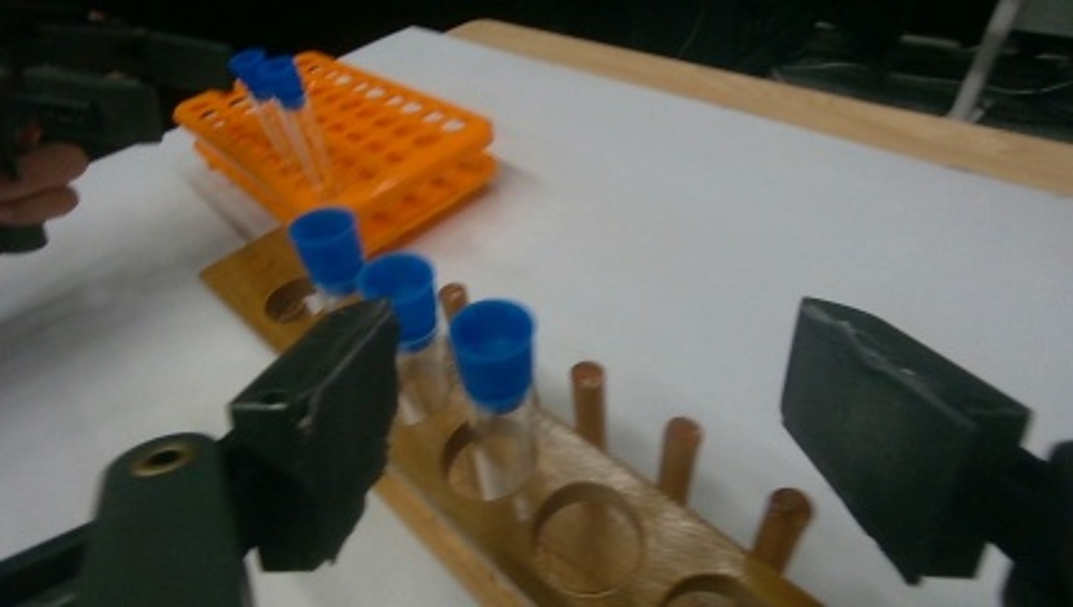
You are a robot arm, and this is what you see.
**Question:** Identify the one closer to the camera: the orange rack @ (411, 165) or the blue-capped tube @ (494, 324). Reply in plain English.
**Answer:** It's the blue-capped tube.

